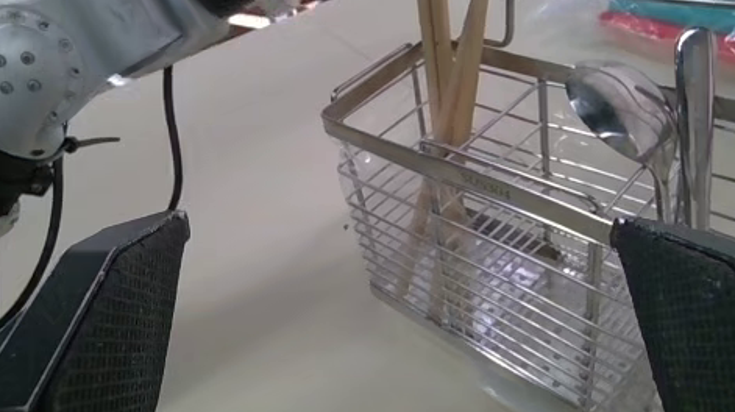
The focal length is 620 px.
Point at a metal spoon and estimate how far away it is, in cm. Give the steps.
Location: (615, 99)
Endpoints: (615, 151), (670, 107)
Size in the image = √((670 − 615)² + (151 − 107)²) = 70 px
Real size ≈ 2.3 cm
Distance from the camera = focal length × real size ÷ size in the image = 620 × 2.3 ÷ 70 = 20.4 cm
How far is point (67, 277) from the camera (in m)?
0.072
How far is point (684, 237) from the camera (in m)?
0.084
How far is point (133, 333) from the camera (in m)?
0.076
